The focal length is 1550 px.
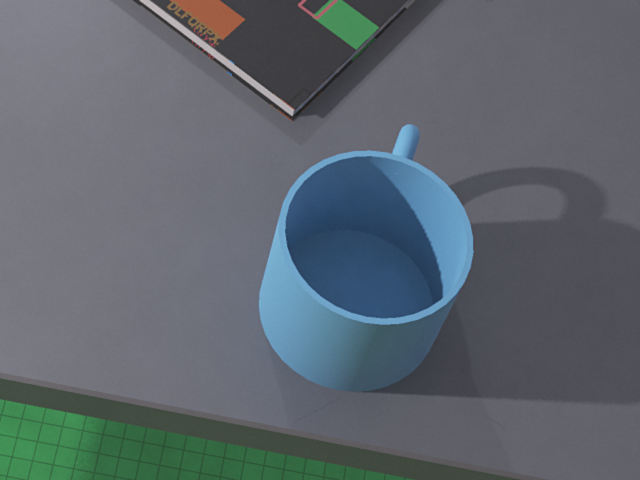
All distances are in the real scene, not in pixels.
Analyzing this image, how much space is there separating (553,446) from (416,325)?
110mm

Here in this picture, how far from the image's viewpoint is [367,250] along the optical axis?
78.0cm

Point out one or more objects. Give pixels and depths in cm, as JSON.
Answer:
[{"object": "mug", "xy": [364, 265], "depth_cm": 77.6}]

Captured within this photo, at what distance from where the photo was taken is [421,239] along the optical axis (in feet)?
2.50

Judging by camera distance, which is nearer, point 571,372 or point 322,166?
point 322,166

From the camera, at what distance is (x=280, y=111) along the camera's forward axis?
0.82 metres

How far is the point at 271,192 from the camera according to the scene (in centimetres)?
79.3

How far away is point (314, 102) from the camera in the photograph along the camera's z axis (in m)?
0.82

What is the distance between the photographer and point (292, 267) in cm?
68.8

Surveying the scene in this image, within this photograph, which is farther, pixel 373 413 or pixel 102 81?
pixel 102 81

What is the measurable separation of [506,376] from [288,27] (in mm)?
222

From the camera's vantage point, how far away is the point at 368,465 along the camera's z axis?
0.75 meters

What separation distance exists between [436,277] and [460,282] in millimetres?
65

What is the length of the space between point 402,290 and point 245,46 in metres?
0.16

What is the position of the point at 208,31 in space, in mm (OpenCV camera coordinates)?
(-59, -111, 821)

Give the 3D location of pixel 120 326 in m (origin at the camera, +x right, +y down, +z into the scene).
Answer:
(-0.096, 0.042, 0.744)

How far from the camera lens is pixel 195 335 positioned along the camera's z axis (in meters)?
0.75

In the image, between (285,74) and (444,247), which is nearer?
(444,247)
